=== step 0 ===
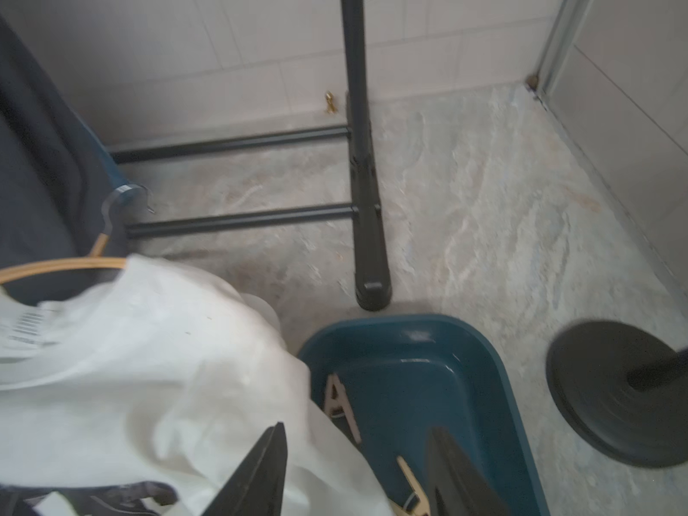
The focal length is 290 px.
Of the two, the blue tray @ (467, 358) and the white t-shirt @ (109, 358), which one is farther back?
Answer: The blue tray is the more distant one.
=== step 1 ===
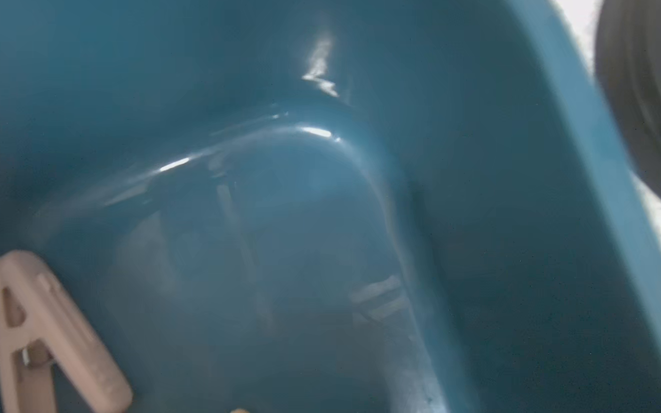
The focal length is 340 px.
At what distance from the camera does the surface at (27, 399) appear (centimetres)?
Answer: Close to 9.0 cm.
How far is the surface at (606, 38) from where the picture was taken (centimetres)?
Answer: Maybe 12.2 cm.
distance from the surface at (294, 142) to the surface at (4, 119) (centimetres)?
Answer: ~7.5 cm
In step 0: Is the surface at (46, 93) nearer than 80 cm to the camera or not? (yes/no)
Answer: Yes
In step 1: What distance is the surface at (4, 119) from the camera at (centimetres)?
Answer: The surface at (4, 119) sits about 7.7 cm away.
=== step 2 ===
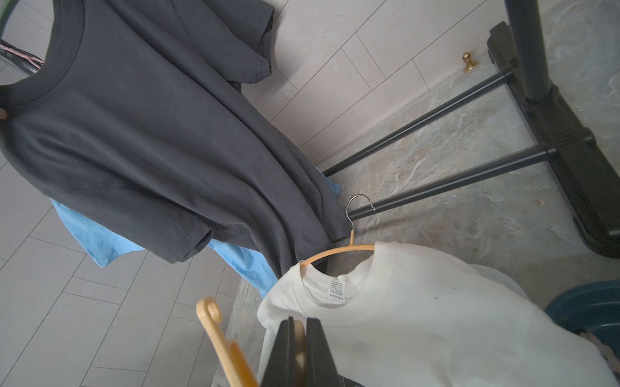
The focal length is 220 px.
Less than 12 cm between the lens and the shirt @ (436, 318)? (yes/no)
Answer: No
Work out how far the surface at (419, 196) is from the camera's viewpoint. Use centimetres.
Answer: It's roughly 38.4 cm from the lens.
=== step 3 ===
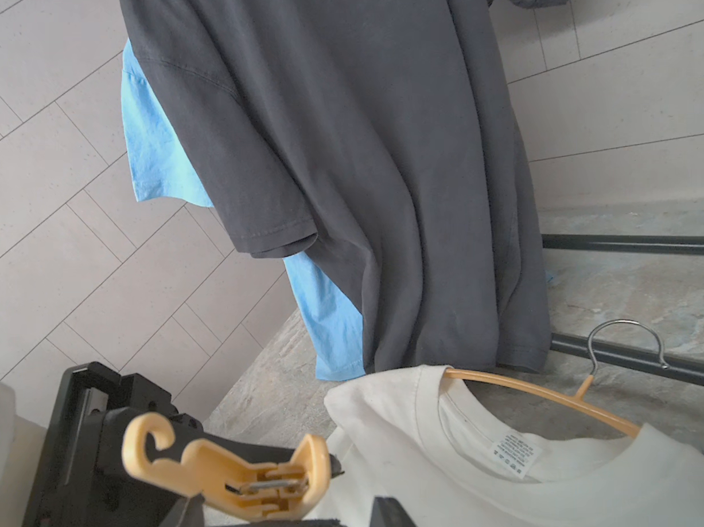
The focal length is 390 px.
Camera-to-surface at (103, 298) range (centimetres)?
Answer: It's roughly 62.9 cm from the lens.
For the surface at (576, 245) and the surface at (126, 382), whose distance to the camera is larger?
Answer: The farther one is the surface at (576, 245).
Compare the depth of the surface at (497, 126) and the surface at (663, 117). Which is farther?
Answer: The surface at (663, 117) is further.
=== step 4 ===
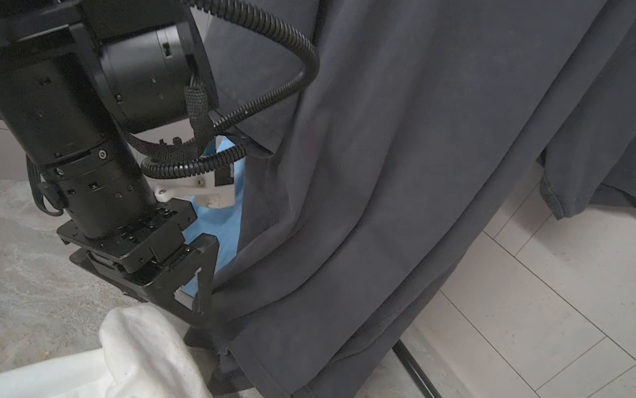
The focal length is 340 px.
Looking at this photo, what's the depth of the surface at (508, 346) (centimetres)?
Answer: Looks like 48.7 cm.
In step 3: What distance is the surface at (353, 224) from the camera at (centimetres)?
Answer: It's 46.3 cm away.
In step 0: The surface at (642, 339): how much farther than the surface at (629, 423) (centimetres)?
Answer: It's 3.4 cm deeper.
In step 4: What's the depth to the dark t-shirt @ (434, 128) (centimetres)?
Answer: Approximately 33.8 cm.
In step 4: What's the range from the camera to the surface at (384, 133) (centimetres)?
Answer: 33.6 cm from the camera.
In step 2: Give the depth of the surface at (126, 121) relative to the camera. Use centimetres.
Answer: 35.4 cm, roughly.
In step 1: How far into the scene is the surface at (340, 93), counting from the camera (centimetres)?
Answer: The depth is 10.3 cm.
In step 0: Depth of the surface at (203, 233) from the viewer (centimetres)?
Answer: I'd estimate 40.7 cm.
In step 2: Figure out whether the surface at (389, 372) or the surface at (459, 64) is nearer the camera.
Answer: Should be the surface at (389, 372).
